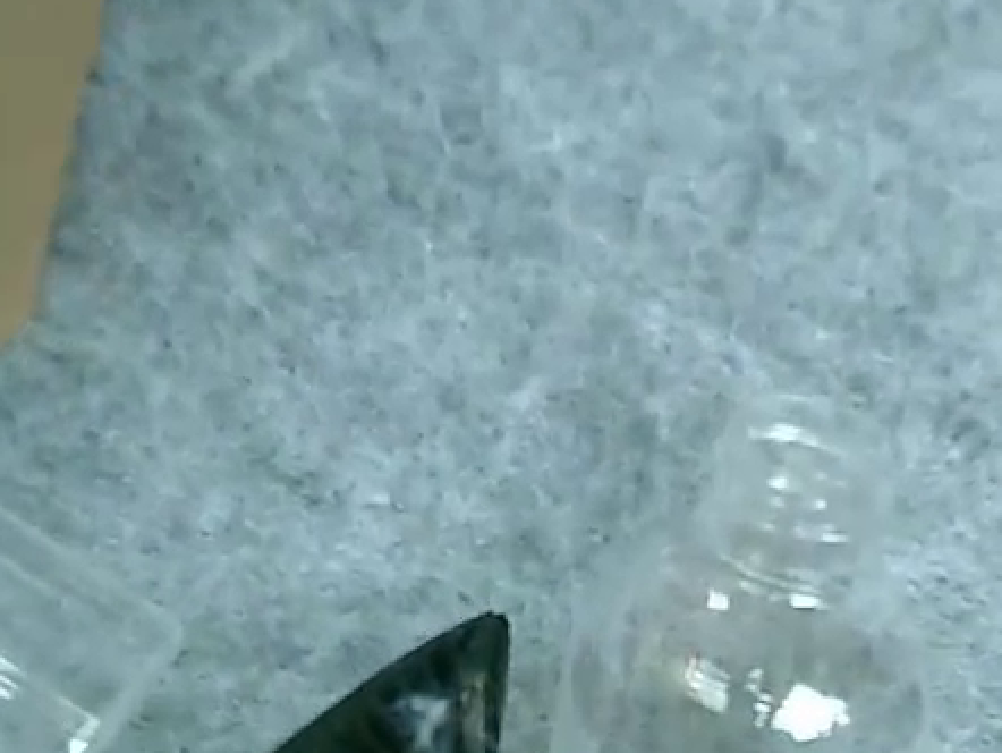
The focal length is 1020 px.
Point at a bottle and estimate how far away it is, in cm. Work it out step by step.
Location: (740, 733)
Opposite edges: (563, 681), (920, 745)
Span in pixels = sqrt((920 - 563)**2 + (745 - 681)**2) = 363 px
Physical span ~ 5.1 cm
Distance from the camera = focal length * physical span / span in pixels = 1020 * 5.1 / 363 = 14.3 cm
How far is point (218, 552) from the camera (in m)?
0.141
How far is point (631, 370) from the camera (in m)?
0.122
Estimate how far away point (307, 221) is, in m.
0.117
